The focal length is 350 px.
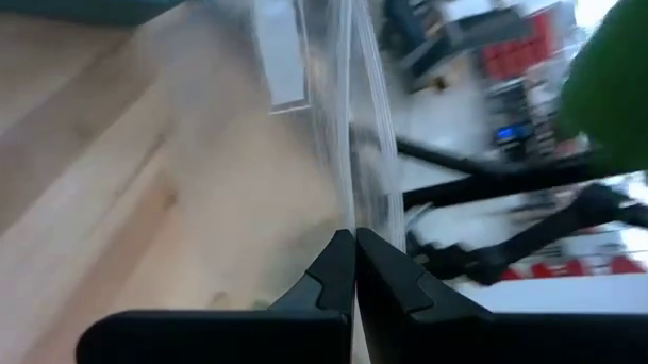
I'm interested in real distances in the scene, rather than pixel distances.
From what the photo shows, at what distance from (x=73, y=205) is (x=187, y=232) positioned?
99mm

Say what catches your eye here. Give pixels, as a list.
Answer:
- bandage (620,87)

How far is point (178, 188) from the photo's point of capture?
1.115 feet

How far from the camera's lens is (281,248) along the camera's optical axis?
17.04 inches

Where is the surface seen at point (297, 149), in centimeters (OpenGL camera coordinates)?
(-3.9, 4.8, -51.3)

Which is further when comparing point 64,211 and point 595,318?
point 64,211

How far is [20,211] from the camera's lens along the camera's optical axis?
0.24 m

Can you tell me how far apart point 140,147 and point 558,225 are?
760mm

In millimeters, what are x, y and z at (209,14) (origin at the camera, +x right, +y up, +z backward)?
(-144, 210, -431)

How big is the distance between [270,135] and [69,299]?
0.960ft

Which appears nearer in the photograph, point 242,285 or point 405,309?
point 405,309

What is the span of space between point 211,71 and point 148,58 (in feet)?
0.25

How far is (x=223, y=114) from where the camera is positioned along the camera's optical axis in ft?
1.35

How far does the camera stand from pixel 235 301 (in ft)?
1.19

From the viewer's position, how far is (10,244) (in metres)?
0.23

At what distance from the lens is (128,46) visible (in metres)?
0.33

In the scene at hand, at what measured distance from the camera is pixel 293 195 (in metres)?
0.48

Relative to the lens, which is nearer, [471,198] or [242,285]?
[242,285]
